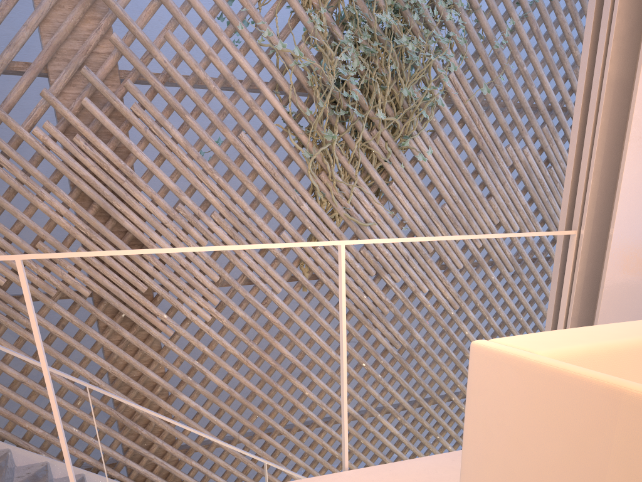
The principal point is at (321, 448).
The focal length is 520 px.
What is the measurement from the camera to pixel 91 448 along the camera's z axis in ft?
7.70

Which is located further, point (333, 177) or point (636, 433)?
point (333, 177)

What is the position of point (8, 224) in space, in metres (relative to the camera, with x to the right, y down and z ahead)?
(-1.92, -1.37, 3.17)

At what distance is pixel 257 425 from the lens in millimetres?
4183

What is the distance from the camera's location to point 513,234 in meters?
1.11

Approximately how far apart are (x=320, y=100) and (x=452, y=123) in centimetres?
74

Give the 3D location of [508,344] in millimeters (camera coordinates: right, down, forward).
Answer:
(266, -148, 730)

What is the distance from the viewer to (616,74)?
1.04 meters

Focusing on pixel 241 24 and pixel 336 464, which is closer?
pixel 241 24

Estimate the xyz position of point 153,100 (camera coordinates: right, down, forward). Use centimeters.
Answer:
(-103, -215, 319)

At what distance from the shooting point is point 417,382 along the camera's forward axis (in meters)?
2.98

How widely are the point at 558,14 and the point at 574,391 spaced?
3.01 m

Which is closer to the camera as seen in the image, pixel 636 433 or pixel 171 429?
pixel 636 433

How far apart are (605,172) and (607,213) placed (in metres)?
0.08

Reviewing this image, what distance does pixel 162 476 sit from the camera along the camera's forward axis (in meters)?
2.57

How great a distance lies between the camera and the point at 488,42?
2.51 metres

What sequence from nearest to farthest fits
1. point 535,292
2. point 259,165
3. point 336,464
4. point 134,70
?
point 134,70 < point 259,165 < point 535,292 < point 336,464

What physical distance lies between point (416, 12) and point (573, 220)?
6.08ft

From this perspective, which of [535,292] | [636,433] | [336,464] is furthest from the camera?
[336,464]

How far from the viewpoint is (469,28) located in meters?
2.39

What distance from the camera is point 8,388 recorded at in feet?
6.84

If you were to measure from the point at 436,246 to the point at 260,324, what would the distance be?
1606 mm

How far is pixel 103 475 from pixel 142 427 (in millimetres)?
1705
